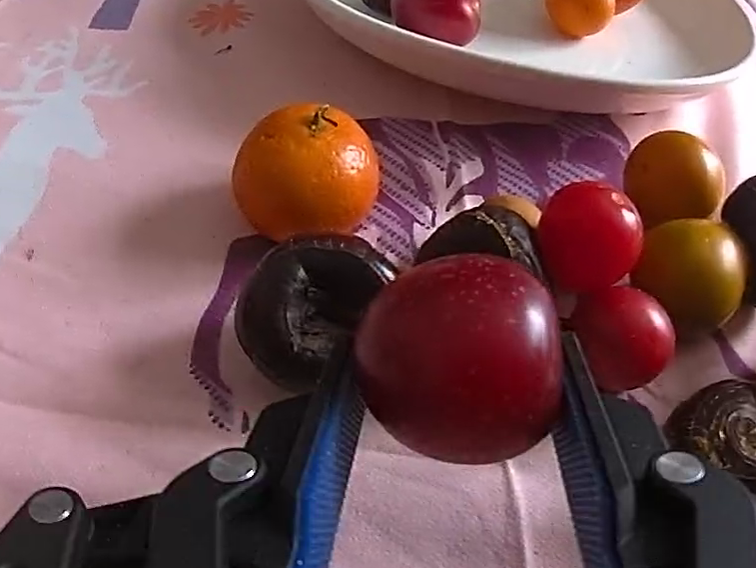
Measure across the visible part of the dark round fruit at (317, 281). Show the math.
Actual size ≈ 4.0 cm
Endpoints: (256, 365), (351, 236)
Apparent size = √((351 − 256)² + (365 − 236)²) = 160 px
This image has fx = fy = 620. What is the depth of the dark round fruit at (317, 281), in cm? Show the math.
Distance = focal length × actual size ÷ apparent size = 620 × 4.0 ÷ 160 = 15.5 cm
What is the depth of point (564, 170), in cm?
23.9
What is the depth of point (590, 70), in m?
0.285
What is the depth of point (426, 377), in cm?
9.5
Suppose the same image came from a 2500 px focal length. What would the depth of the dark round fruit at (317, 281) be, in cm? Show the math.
Distance = focal length × actual size ÷ apparent size = 2500 × 4.0 ÷ 160 = 62.5 cm
